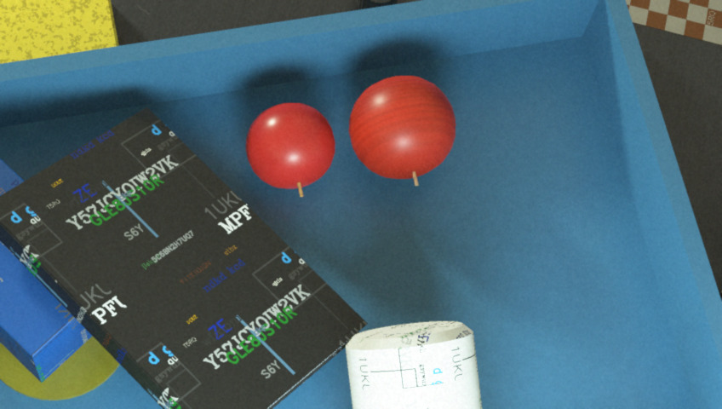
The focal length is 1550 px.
Give the depth of the point at 30,63 relative to the camera.
I'd estimate 1081 mm.

How far is the point at 507,299 away from the point at 154,81?
Looks like 301 mm.

camera to the point at 74,374 distance pls
That's 1069 mm.

How far from the point at 30,63 is the point at 214,76?
About 136 mm, straight-line.

